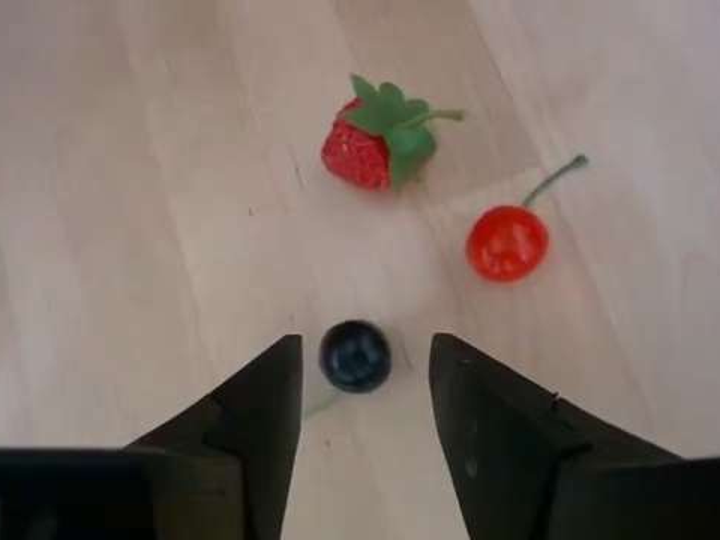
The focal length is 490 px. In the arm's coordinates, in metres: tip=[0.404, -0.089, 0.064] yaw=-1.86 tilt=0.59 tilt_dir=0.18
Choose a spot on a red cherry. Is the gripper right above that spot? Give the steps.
Red cherry: at (507, 245)
Where the gripper would land: (407, 358)
Offset right in the image ≈ 0.033 m
Offset up in the image ≈ 0.033 m
Image right, in the arm's axes = (cos(yaw), sin(yaw)) = (cos(-1.86), sin(-1.86)) = (-0.285, -0.958)
Image up, in the arm's axes = (-sin(yaw), cos(yaw)) = (0.958, -0.285)
Move = offset right · image right + offset up · image up = 0.033 · (-0.285, -0.958) + 0.033 · (0.958, -0.285) = (0.022, -0.041) m
New position = tip + move = (0.404, -0.089) + (0.022, -0.041) = (0.426, -0.130) m
Length of the move = √(0.022² + (-0.041)²) = 0.047 m
Lined up (within 0.02 m)? 0.047 ≥ 0.02, so no
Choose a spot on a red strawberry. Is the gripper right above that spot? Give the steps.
Red strawberry: at (372, 141)
Where the gripper would land: (407, 358)
Offset right in the image ≈ -0.006 m
Offset up in the image ≈ 0.068 m
Image right, in the arm's axes = (cos(yaw), sin(yaw)) = (cos(-1.86), sin(-1.86)) = (-0.285, -0.958)
Image up, in the arm's axes = (-sin(yaw), cos(yaw)) = (0.958, -0.285)
Move = offset right · image right + offset up · image up = -0.006 · (-0.285, -0.958) + 0.068 · (0.958, -0.285) = (0.067, -0.014) m
New position = tip + move = (0.404, -0.089) + (0.067, -0.014) = (0.471, -0.103) m
Length of the move = √(0.067² + (-0.014)²) = 0.068 m
Lined up (within 0.02 m)? 0.068 ≥ 0.02, so no
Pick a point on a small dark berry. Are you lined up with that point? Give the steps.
Small dark berry: at (356, 356)
Where the gripper would land: (407, 358)
Offset right in the image ≈ -0.014 m
Offset up in the image ≈ 0.000 m
Image right, in the arm's axes = (cos(yaw), sin(yaw)) = (cos(-1.86), sin(-1.86)) = (-0.285, -0.958)
Image up, in the arm's axes = (-sin(yaw), cos(yaw)) = (0.958, -0.285)
Move = offset right · image right + offset up · image up = -0.014 · (-0.285, -0.958) + 0.000 · (0.958, -0.285) = (0.004, 0.013) m
New position = tip + move = (0.404, -0.089) + (0.004, 0.013) = (0.408, -0.076) m
Length of the move = √(0.004² + 0.013²) = 0.014 m
Lined up (within 0.02 m)? 0.014 < 0.02, so yes
